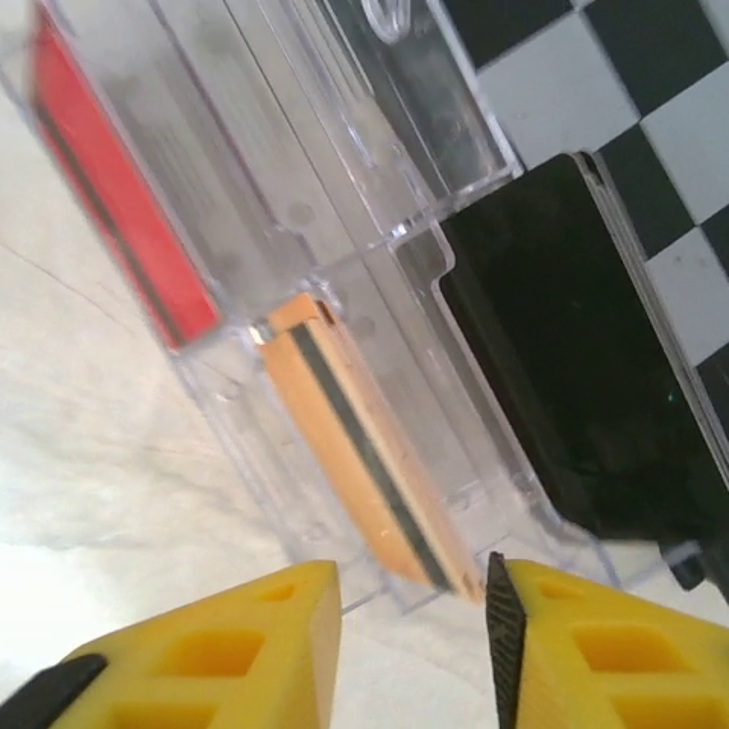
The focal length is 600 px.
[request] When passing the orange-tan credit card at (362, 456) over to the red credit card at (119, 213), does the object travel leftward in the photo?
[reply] Yes.
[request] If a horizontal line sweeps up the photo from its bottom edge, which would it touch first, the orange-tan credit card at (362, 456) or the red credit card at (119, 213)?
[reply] The orange-tan credit card.
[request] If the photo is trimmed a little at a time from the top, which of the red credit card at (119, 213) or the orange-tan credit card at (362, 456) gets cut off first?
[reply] The red credit card.
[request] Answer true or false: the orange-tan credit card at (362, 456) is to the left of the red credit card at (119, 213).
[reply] False.
